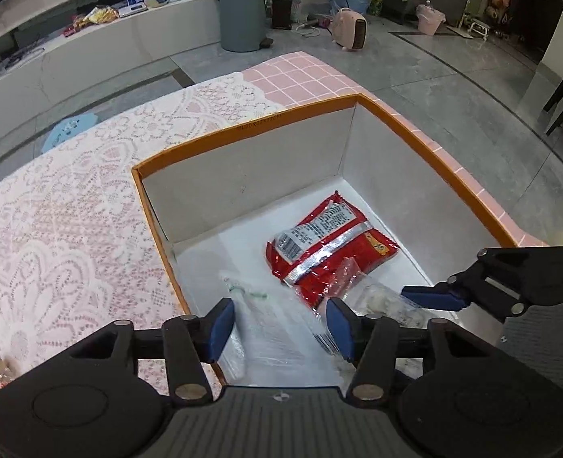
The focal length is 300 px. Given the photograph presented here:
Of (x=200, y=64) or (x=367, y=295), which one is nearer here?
(x=367, y=295)

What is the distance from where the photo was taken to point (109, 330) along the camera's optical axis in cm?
8.3

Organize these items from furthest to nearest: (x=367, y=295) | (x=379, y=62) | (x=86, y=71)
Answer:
1. (x=379, y=62)
2. (x=86, y=71)
3. (x=367, y=295)

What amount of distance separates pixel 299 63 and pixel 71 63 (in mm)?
1246

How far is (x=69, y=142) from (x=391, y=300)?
1.530ft

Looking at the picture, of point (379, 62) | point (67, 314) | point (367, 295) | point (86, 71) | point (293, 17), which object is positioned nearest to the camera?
point (367, 295)

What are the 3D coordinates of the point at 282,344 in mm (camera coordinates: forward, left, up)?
(227, -1, -91)

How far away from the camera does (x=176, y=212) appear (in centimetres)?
24.0

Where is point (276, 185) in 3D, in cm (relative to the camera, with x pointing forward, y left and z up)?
(29.0, 0.5, 4.2)

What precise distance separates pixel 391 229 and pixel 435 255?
0.059m

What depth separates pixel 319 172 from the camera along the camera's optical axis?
31.0 centimetres

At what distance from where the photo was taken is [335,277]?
23.1 centimetres

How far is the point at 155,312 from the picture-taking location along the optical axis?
0.791ft

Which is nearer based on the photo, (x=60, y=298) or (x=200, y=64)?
(x=60, y=298)

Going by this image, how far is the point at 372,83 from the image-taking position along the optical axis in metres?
1.243

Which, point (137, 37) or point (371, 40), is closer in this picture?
point (137, 37)

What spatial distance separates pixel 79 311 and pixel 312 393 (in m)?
0.267

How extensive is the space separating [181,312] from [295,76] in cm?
41.4

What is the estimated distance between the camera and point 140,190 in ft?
0.567

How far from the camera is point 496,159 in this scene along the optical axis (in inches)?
40.45

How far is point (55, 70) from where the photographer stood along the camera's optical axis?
0.974m

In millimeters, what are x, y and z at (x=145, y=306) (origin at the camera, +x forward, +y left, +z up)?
(243, 121, -68)

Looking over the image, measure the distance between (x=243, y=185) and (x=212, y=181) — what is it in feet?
0.112
